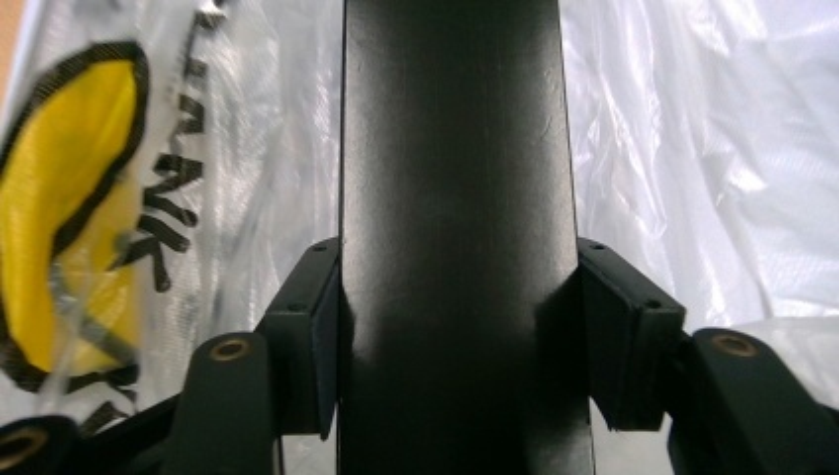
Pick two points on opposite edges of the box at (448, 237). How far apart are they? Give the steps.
Actual span: about 4.2 cm
Endpoints: (343, 237), (576, 237)
Span in pixels = 576 - 343 = 233 px
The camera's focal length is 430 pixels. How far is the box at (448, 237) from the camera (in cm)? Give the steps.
Depth = focal length * actual span / span in pixels = 430 * 4.2 / 233 = 7.8 cm
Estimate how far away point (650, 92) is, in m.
0.19
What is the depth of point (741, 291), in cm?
20.1
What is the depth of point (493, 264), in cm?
7.5
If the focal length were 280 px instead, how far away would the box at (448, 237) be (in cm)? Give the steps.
Depth = focal length * actual span / span in pixels = 280 * 4.2 / 233 = 5.0 cm
